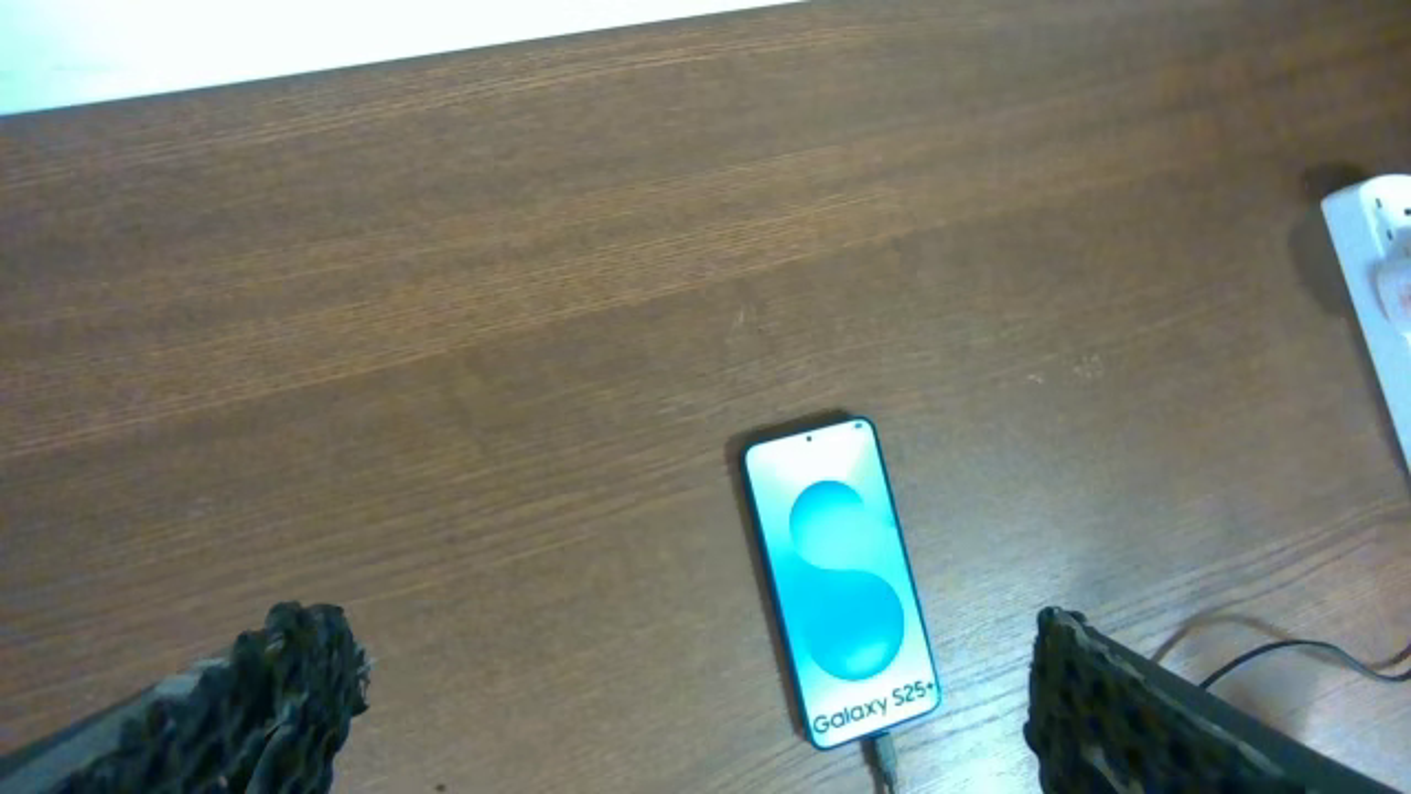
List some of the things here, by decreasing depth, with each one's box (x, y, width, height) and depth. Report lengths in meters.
blue smartphone: [741, 417, 200, 331]; 0.370 m
black charging cable: [871, 732, 29, 62]; 0.367 m

